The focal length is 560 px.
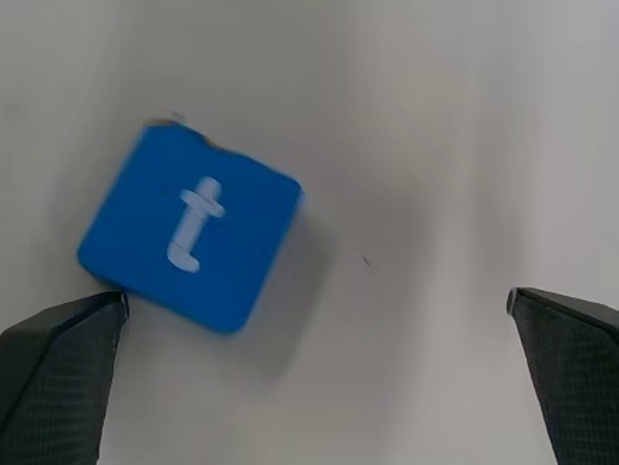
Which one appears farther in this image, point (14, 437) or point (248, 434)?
point (248, 434)

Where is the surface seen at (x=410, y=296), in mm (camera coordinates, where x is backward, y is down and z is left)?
(-115, 13, -21)

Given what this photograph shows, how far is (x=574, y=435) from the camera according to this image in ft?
0.269

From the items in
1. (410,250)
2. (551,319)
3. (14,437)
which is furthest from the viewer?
(410,250)

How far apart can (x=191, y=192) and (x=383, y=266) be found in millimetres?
42

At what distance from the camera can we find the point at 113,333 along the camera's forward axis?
9.2 centimetres

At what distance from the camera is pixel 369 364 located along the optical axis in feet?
0.357

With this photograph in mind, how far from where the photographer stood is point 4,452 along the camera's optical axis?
5.8 centimetres

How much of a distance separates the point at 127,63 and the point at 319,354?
7.0 centimetres

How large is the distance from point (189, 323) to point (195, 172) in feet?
0.090

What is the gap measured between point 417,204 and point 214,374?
55 mm

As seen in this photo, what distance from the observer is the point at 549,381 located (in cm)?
8.9

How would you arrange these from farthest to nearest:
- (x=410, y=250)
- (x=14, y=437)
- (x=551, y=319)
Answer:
(x=410, y=250)
(x=551, y=319)
(x=14, y=437)

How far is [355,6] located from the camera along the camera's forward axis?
12.9 centimetres

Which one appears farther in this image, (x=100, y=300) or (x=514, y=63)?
(x=514, y=63)

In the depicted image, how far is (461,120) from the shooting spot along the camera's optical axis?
127mm

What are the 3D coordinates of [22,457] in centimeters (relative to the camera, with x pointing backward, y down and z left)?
(-6.1, 2.5, 3.2)

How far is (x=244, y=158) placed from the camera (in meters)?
0.102

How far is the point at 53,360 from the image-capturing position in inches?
2.73

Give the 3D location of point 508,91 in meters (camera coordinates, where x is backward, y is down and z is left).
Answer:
(-0.131, -0.032, -0.045)

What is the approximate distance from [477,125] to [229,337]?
0.072 m

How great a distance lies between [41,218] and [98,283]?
0.016 metres
